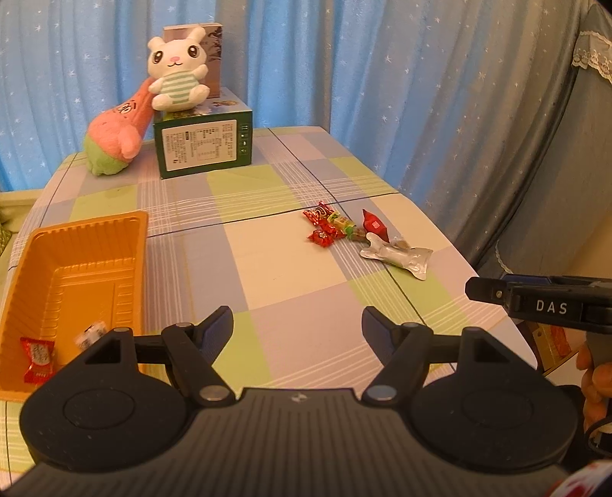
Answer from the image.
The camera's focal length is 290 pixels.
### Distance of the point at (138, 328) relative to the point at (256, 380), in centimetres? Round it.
~14cm.

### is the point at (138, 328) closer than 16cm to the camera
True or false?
False.

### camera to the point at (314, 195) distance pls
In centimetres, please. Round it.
~55cm.

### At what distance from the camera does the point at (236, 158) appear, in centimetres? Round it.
~59cm.

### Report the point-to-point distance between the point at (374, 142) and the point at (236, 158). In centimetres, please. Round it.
~57cm.

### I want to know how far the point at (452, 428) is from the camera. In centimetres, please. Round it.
~4cm.

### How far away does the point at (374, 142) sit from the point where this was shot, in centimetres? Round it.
~96cm.

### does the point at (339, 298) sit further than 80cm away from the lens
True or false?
False.

